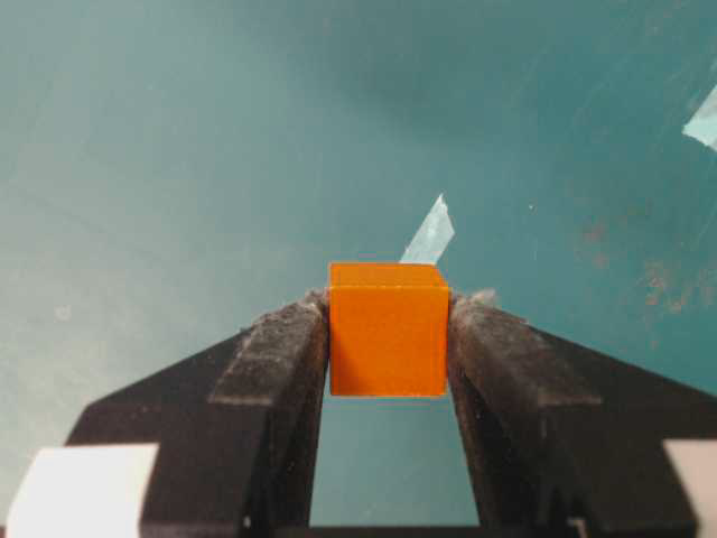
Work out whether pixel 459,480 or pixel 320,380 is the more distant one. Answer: pixel 459,480
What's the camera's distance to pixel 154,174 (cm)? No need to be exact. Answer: 25
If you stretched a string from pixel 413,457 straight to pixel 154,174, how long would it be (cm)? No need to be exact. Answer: 14
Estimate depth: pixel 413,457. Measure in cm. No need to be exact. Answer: 28
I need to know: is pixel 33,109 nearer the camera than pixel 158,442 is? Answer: No.
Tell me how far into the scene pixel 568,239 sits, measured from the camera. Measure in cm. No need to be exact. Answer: 26
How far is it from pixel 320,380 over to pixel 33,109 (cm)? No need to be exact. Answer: 16
